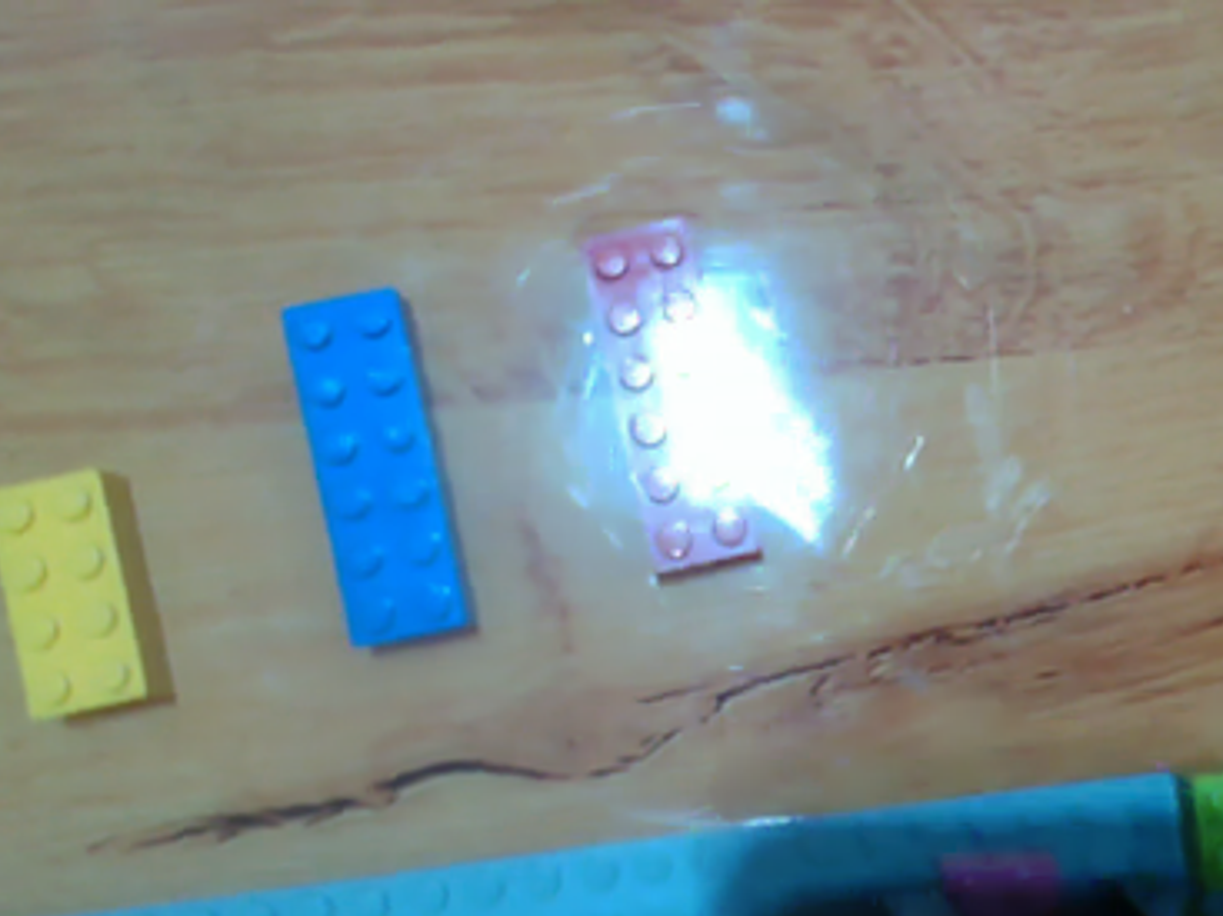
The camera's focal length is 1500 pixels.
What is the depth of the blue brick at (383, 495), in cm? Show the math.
True span ≈ 4.9 cm
Edge pixels: (340, 296), (414, 638)
Apparent span = √((414 − 340)² + (638 − 296)²) = 350 px
Distance = focal length × true span / apparent span = 1500 × 4.9 / 350 = 21.0 cm
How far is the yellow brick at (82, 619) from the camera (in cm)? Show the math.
True span ≈ 3.2 cm
Edge pixels: (52, 481), (102, 708)
Apparent span = √((102 − 52)² + (708 − 481)²) = 232 px
Distance = focal length × true span / apparent span = 1500 × 3.2 / 232 = 20.7 cm
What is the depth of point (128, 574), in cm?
21.1
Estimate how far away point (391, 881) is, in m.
0.22
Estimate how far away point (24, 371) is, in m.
0.22
